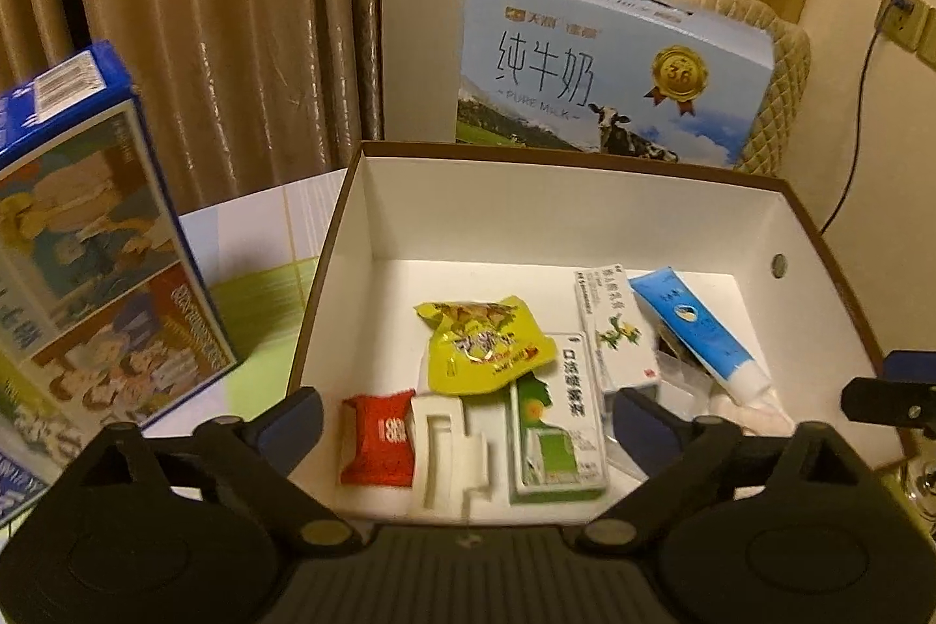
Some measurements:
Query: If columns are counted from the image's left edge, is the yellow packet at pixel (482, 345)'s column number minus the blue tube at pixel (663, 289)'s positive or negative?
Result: negative
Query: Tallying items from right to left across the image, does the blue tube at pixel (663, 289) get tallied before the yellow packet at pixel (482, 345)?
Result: yes
